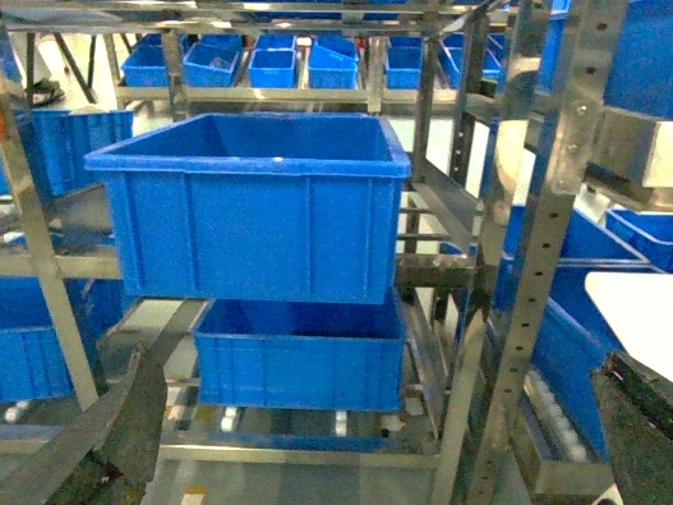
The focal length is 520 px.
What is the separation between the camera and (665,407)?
8.1 centimetres

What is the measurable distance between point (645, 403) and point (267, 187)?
48.9 cm

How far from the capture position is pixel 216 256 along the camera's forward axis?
1.923 feet

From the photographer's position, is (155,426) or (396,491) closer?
(155,426)

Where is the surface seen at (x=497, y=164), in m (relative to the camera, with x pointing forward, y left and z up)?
(0.681, -0.212, 0.117)

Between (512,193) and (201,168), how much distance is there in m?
0.416

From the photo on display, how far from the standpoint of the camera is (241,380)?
102.8cm

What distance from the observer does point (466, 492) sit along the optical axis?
1.075 metres

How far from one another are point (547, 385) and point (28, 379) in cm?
104.7

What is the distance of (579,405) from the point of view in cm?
89.9

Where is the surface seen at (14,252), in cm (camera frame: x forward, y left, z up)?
(76.6, 48.2, 0.0)

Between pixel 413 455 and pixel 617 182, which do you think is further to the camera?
pixel 413 455

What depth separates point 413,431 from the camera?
4.311ft

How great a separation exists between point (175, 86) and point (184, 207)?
86.0cm

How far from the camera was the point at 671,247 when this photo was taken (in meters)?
1.270

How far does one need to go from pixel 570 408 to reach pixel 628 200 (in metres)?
0.471

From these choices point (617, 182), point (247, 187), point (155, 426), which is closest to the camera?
point (155, 426)

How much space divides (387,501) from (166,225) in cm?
88.8

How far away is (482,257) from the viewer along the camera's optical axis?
29.63 inches

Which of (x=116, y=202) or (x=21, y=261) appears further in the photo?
(x=21, y=261)

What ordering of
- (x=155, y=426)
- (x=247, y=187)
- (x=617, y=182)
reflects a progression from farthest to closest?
(x=617, y=182) > (x=247, y=187) > (x=155, y=426)

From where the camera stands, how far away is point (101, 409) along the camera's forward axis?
0.081m

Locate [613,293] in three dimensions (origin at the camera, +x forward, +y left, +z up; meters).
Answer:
(0.596, -0.323, -0.048)
